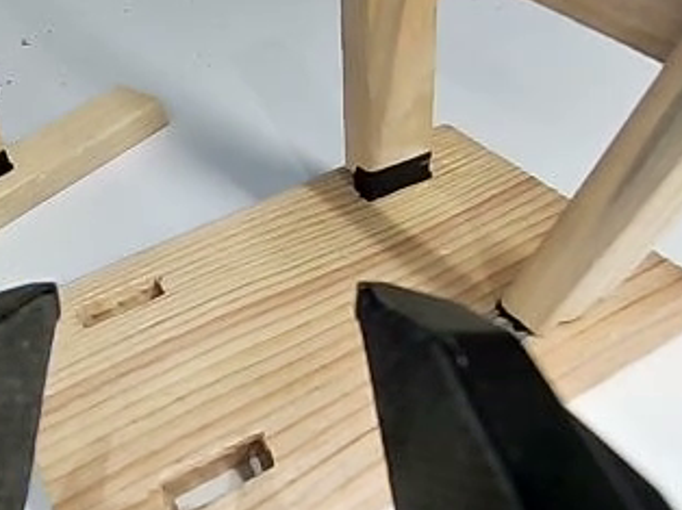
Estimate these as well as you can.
sensor-to-pixel <16, 53> distance ... 45.3 centimeters.
pixel <468, 287> depth estimate ... 25.6 centimeters.
depth to pixel <38, 343> ... 8.8 centimeters.
farther from lens, pixel <270, 207> or pixel <285, 61> ... Pixel <285, 61>.
pixel <518, 302> depth from viewpoint ... 23.7 centimeters.
pixel <177, 220> camera range ... 32.2 centimeters.
distance between pixel <285, 61> and pixel <518, 302> ... 26.1 centimeters.
